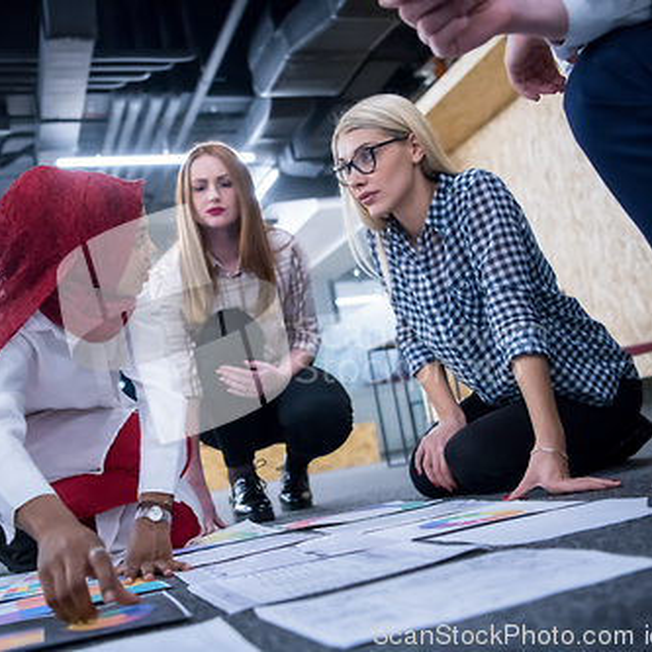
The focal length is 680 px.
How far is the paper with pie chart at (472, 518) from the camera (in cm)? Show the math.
Edges: (367, 533), (577, 502)
Physical size ≈ 29.5 cm
Size in pixels = √((577 - 367)² + (533 - 502)²) = 212 px
Distance from the camera = focal length × physical size / size in pixels = 680 × 29.5 / 212 = 94.6 cm
